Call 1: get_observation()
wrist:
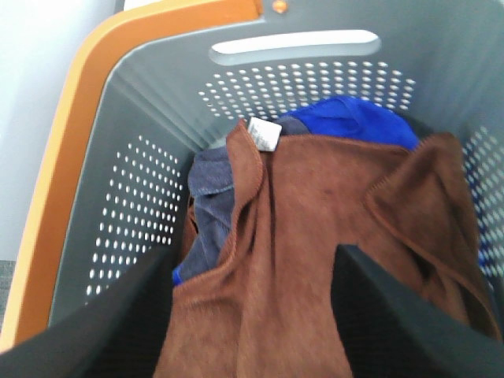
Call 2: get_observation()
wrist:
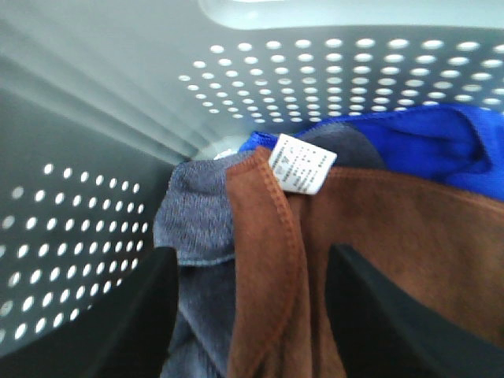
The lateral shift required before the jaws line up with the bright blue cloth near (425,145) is 0.09 m to the right.
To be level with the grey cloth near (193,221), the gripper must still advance 0.07 m.
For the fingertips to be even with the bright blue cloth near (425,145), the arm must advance 0.08 m.
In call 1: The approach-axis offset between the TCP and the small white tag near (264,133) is 0.21 m.
